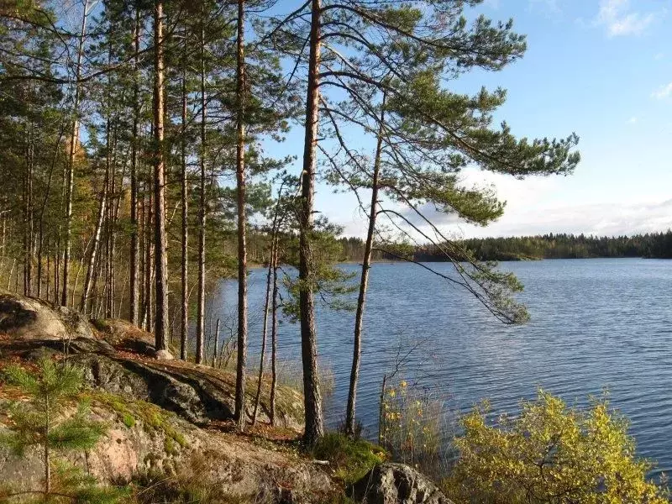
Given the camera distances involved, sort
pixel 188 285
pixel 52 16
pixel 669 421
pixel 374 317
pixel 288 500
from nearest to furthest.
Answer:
pixel 288 500 → pixel 52 16 → pixel 669 421 → pixel 188 285 → pixel 374 317

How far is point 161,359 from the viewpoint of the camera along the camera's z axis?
12711mm

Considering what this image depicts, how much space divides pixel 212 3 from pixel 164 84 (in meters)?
4.19

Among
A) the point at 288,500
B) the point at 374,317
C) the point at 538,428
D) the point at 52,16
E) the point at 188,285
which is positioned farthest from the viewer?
the point at 374,317

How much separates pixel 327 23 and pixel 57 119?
4.68 m

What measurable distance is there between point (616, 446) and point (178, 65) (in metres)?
10.9

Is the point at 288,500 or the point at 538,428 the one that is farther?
the point at 538,428

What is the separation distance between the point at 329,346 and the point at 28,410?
20376 millimetres

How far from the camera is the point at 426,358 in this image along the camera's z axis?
2042 centimetres

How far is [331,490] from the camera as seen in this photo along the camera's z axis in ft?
24.0

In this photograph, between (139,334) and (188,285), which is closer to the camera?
(139,334)

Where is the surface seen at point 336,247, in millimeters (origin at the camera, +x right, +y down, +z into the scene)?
(8, -92, 10266)

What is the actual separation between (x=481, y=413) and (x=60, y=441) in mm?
12271

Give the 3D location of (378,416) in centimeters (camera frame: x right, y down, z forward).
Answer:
(117, 454, 1420)

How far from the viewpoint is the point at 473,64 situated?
27.3ft

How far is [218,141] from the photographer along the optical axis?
10.9 m

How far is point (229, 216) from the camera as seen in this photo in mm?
19547

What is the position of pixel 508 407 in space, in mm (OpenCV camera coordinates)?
(4871, 4397, 14508)

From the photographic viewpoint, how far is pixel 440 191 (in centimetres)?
965

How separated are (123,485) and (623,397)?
47.4 ft

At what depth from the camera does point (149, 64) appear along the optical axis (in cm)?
992

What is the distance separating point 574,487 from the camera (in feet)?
25.5

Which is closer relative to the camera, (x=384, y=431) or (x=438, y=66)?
(x=438, y=66)
